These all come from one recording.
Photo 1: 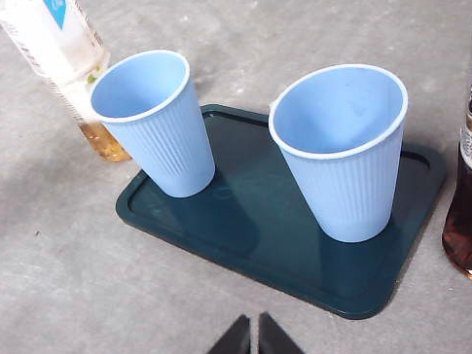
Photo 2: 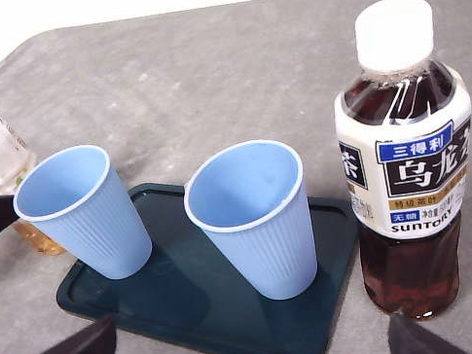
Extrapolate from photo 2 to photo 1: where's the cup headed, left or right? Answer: Right.
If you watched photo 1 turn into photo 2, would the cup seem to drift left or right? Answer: Left.
